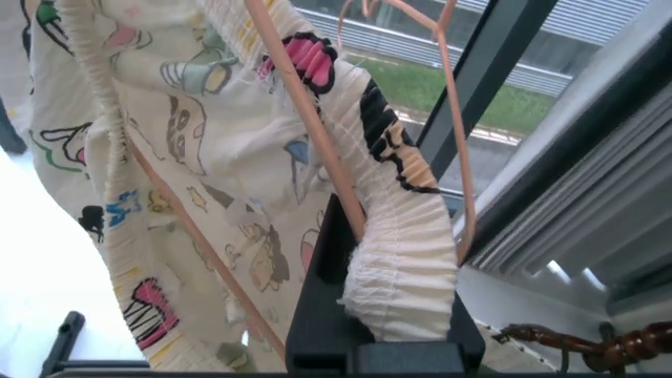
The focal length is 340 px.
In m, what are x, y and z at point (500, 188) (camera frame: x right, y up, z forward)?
(0.551, -0.001, 1.121)

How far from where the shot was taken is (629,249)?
4.084 ft

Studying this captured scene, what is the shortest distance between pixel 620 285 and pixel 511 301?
52.2cm

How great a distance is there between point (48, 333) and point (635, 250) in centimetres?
190.2

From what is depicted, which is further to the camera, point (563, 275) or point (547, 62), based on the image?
point (563, 275)

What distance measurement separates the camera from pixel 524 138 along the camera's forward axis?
112.8cm

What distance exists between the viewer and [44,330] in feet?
2.880

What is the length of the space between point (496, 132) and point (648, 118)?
0.394 metres

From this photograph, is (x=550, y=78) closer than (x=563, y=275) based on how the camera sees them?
Yes

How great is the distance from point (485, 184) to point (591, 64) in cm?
54.1

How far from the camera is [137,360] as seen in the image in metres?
0.892

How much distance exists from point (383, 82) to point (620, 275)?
123.9 centimetres

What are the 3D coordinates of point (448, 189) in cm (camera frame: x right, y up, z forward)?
(47.9, -0.6, 141.7)

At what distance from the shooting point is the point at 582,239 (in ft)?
3.991

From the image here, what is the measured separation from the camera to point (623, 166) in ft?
3.150

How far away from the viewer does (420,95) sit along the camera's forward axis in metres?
1.124

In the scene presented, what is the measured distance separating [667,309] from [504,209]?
714 mm

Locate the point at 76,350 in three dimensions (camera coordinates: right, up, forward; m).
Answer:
(-0.674, -0.425, 0.877)

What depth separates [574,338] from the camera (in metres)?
1.095

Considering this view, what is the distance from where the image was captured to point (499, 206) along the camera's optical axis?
1.155m

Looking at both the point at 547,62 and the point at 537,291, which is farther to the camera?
the point at 537,291
